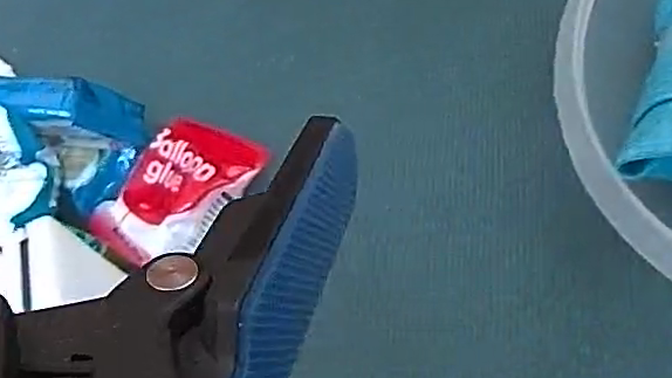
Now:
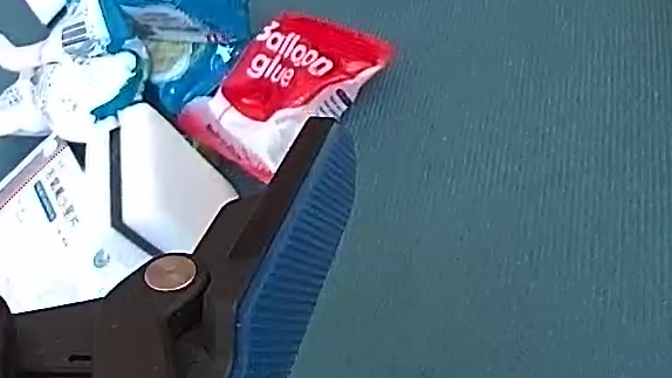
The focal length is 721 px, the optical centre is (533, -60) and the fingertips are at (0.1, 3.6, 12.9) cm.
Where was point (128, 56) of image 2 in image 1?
[39, 167]
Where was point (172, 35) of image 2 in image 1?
[80, 143]
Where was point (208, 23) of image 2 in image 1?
[107, 134]
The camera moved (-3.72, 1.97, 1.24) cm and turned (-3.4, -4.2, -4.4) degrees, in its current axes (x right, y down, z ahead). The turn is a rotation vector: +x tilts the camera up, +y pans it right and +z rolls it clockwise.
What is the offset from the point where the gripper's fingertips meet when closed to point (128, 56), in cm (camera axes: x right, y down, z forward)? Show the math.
Same point in image 1: (39, 167)
Lens distortion: too large to triangulate
Depth by eye ~ 24.8 cm
Right of the camera ~ -15.9 cm
Down from the camera ~ 4.6 cm
From the fingertips = (right, down, depth) - fingertips = (-15.9, 4.6, 24.8) - (0.1, 3.6, 12.9) = (-16.0, 1.0, 11.9) cm
If I closed now, would that point be between the fingertips? no
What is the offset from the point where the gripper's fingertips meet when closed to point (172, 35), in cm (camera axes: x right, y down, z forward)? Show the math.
Same point in image 1: (80, 143)
Lens distortion: too large to triangulate
Depth by eye ~ 27.4 cm
Right of the camera ~ -15.2 cm
Down from the camera ~ 4.0 cm
From the fingertips = (right, down, depth) - fingertips = (-15.2, 4.0, 27.4) - (0.1, 3.6, 12.9) = (-15.3, 0.4, 14.5) cm
If I closed now, would that point be between the fingertips? no
